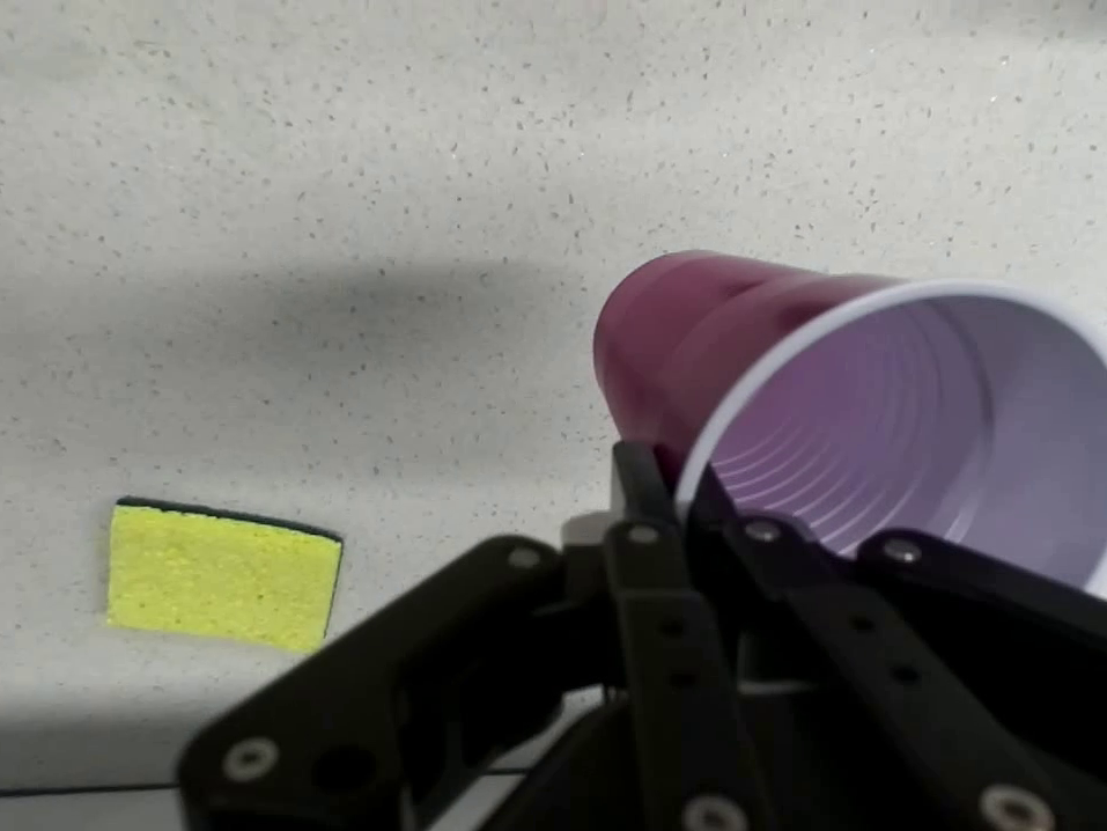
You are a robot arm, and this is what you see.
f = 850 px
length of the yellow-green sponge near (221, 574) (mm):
107
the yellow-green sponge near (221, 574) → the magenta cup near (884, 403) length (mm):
325
